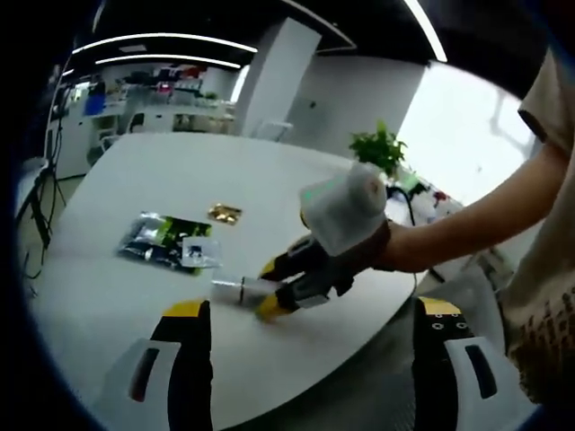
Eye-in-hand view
Seen from the camera, of the surface at (336, 271) and the surface at (245, 138) the further one is the surface at (245, 138).
Between the surface at (154, 171) and the surface at (181, 124), the one that lies farther from the camera is the surface at (181, 124).
In camera coordinates, the surface at (437, 170) has a depth of 1921 mm.
The vector from the surface at (167, 307) to the surface at (206, 244) has a length of 131 mm.
The segment joining the surface at (437, 170) and the surface at (336, 271) has a length of 2482 mm.
The depth of the surface at (167, 307) is 170 mm.
From the lens, the surface at (206, 244) is about 282 mm away.
